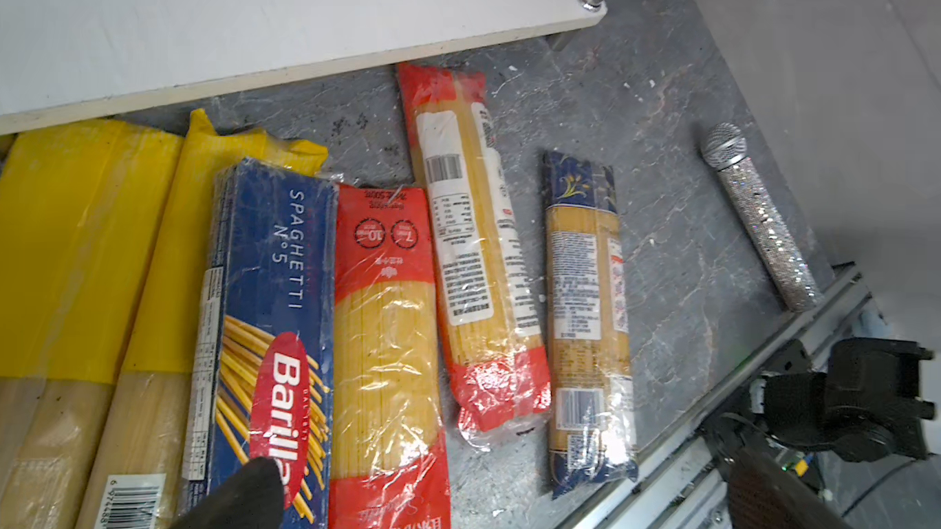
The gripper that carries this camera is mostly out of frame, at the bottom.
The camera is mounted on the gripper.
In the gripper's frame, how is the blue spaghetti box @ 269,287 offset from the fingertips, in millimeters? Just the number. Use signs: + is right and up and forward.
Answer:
(-130, -57, 155)
